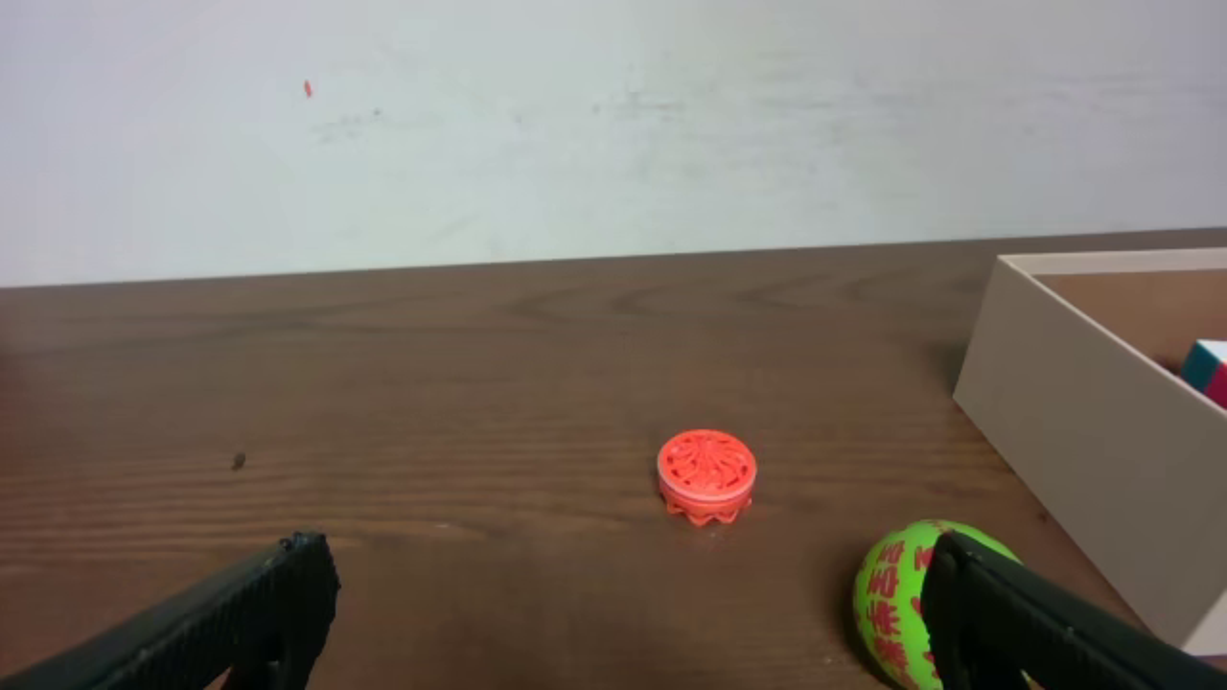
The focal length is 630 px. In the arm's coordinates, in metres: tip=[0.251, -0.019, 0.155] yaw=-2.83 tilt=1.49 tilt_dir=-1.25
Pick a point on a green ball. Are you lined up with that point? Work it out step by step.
Green ball: at (888, 585)
Spot straight below the gripper: below the image
Error right in the image ≈ 0.099 m
Error up in the image ≈ 0.090 m
Image right, in the arm's axes = (cos(yaw), sin(yaw)) = (cos(-2.83), sin(-2.83)) = (-0.952, -0.307)
Image up, in the arm's axes = (-sin(yaw), cos(yaw)) = (0.307, -0.952)
Move = error right · image right + error up · image up = 0.099 · (-0.952, -0.307) + 0.090 · (0.307, -0.952) = (-0.067, -0.116) m
Target = tip + move = (0.251, -0.019) + (-0.067, -0.116) = (0.184, -0.135) m
Length of the move = √((-0.067)² + (-0.116)²) = 0.134 m
Lined up (within 0.02 m)? 0.134 ≥ 0.02, so no
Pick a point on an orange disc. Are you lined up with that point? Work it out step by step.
Orange disc: at (704, 460)
Spot straight below the gripper: below the image
Error right in the image ≈ 0.044 m
Error up in the image ≈ 0.191 m
Image right, in the arm's axes = (cos(yaw), sin(yaw)) = (cos(-2.83), sin(-2.83)) = (-0.952, -0.307)
Image up, in the arm's axes = (-sin(yaw), cos(yaw)) = (0.307, -0.952)
Move = error right · image right + error up · image up = 0.044 · (-0.952, -0.307) + 0.191 · (0.307, -0.952) = (0.017, -0.195) m
Target = tip + move = (0.251, -0.019) + (0.017, -0.195) = (0.268, -0.214) m
Length of the move = √(0.017² + (-0.195)²) = 0.196 m
Lined up (within 0.02 m)? 0.196 ≥ 0.02, so no
